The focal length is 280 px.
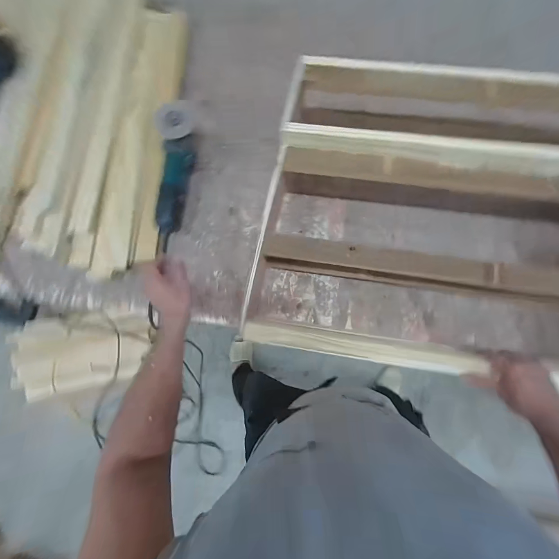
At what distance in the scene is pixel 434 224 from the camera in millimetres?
627

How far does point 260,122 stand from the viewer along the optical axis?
943 millimetres

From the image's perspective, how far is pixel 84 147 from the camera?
660 mm

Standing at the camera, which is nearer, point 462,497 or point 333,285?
point 462,497

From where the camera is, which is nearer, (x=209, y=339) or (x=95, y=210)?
(x=95, y=210)

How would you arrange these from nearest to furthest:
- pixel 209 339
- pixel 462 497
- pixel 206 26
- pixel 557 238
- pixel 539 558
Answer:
1. pixel 539 558
2. pixel 462 497
3. pixel 557 238
4. pixel 206 26
5. pixel 209 339

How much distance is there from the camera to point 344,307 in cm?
65.7

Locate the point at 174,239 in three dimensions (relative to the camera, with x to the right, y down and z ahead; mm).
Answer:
(-251, -95, 679)

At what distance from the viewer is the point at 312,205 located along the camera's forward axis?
691 mm

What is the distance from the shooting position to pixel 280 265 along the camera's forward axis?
0.632 m

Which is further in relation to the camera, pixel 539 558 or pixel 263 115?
pixel 263 115

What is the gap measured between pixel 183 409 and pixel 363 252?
3.973ft

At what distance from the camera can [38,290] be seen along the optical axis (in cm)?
70.4

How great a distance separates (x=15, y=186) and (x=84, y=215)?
0.166 metres

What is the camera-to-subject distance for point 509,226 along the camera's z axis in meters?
0.650

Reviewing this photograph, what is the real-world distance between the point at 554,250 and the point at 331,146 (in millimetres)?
534

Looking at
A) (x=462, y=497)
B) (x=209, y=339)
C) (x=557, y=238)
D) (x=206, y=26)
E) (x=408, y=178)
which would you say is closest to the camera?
(x=462, y=497)

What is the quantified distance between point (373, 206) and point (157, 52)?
0.675 m

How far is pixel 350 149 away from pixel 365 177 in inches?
2.29

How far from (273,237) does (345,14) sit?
748 mm

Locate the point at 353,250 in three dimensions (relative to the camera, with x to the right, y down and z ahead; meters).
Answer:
(0.136, -0.054, 0.522)

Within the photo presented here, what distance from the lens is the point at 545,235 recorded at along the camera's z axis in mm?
621

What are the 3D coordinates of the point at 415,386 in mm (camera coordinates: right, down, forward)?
(633, 499, 1318)
